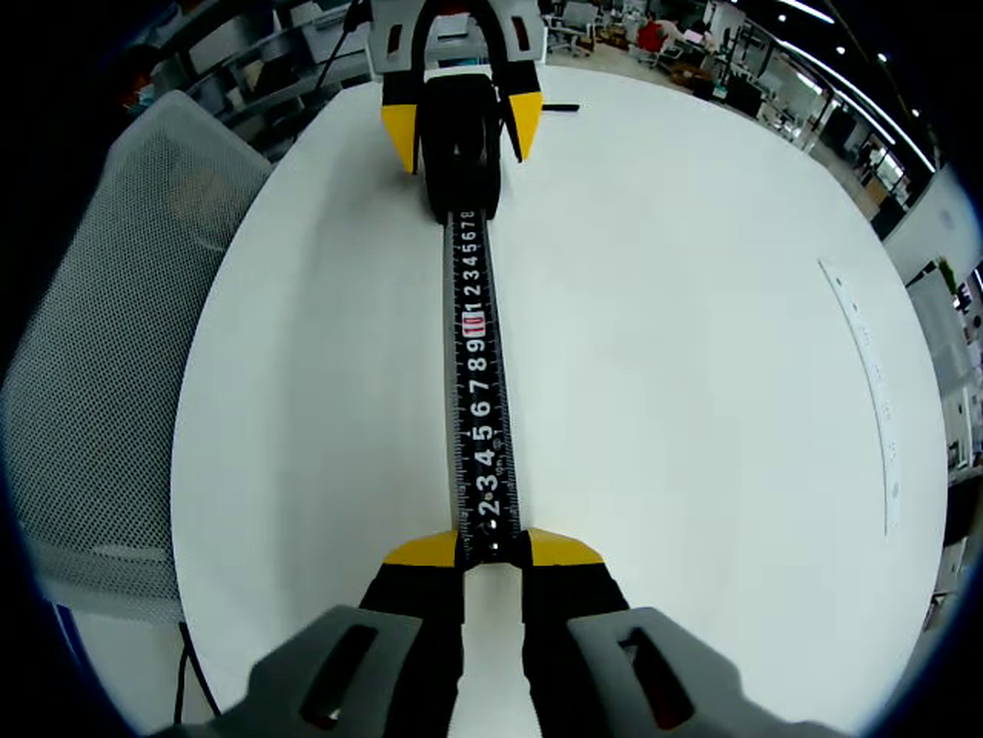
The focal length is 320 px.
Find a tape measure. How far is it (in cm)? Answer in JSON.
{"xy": [489, 526], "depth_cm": 11.3}
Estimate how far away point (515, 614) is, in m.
0.112
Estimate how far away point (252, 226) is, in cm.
19.9
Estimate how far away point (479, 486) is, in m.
0.120
